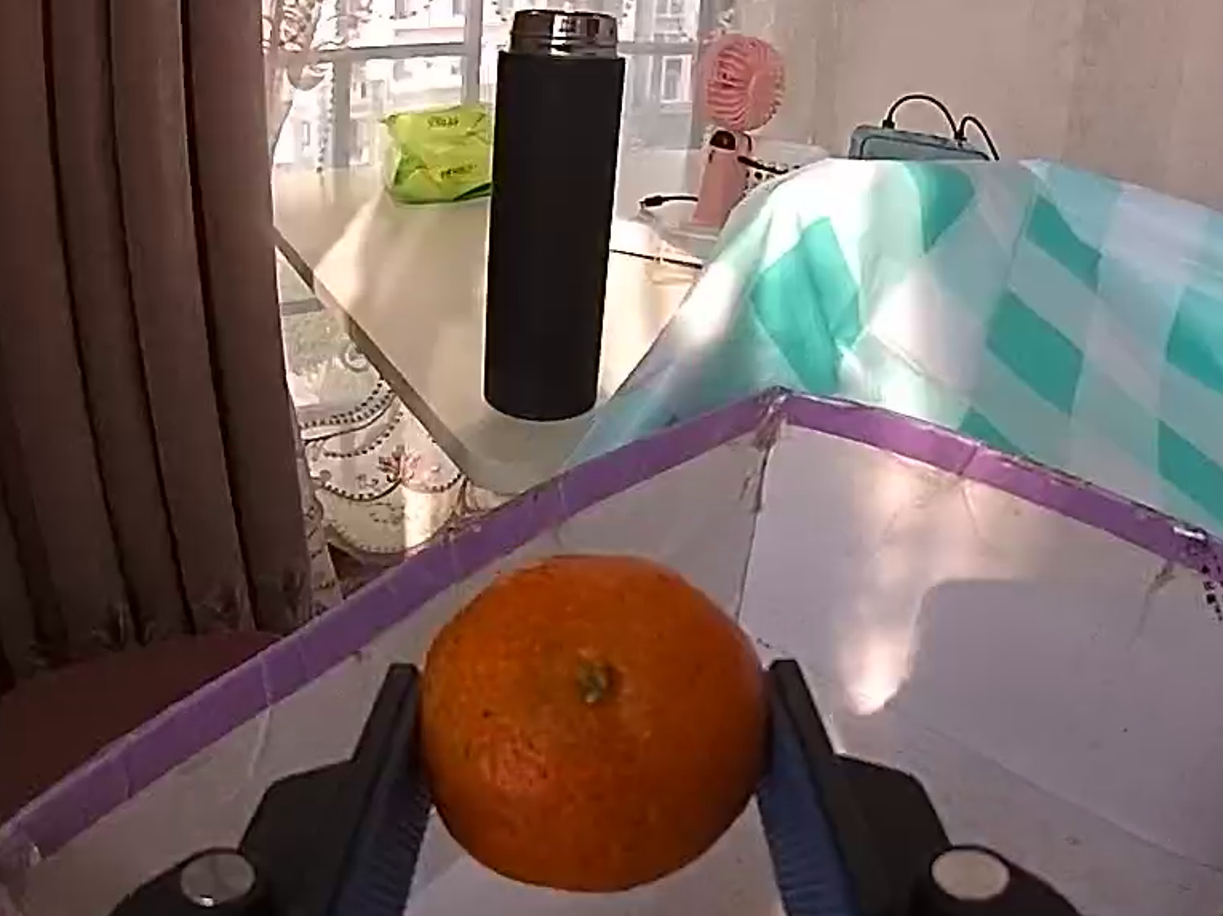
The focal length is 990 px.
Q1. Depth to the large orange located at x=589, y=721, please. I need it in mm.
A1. 99 mm.

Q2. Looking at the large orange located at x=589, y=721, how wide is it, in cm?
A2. 3.8 cm.

